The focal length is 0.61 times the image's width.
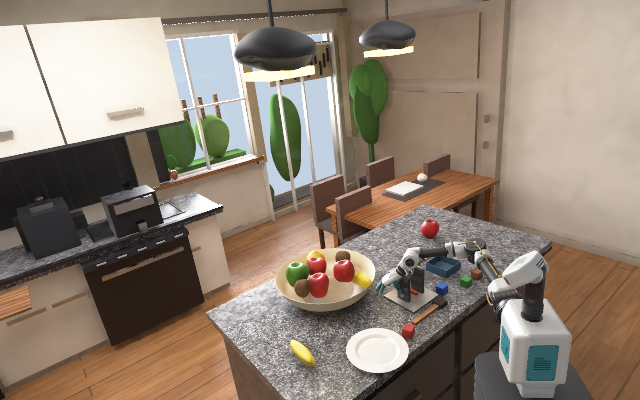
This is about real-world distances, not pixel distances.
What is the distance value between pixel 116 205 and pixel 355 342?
242.3 centimetres

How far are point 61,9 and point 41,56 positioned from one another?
1.13 meters

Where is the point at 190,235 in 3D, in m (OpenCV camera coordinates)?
(-1.253, 0.344, 3.848)

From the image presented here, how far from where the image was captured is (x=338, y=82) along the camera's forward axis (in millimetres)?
6126

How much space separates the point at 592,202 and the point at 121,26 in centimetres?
471.6

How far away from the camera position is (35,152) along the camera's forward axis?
3.17 meters

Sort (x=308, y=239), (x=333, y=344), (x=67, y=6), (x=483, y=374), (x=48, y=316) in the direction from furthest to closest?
1. (x=308, y=239)
2. (x=67, y=6)
3. (x=48, y=316)
4. (x=333, y=344)
5. (x=483, y=374)

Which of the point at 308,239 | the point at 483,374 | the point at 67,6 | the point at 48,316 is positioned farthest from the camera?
the point at 308,239

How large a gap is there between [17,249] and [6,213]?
0.66 m

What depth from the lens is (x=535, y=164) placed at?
4.36 meters

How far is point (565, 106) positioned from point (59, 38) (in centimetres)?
455.7

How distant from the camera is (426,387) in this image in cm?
208.9

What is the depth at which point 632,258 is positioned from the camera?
12.700 feet

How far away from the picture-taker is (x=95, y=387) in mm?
3162

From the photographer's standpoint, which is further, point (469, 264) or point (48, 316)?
point (48, 316)

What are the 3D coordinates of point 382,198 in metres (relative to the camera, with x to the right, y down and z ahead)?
(0.663, -0.016, 4.215)

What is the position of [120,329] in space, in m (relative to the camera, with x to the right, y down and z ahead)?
(-1.752, 1.137, 3.491)

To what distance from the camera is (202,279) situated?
4.04 metres

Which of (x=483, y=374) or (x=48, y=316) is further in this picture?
(x=48, y=316)

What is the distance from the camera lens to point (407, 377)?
1.95 m

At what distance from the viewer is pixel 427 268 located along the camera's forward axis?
8.265 ft

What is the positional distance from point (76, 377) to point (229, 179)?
2.82 m

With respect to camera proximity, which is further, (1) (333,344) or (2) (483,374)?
(1) (333,344)
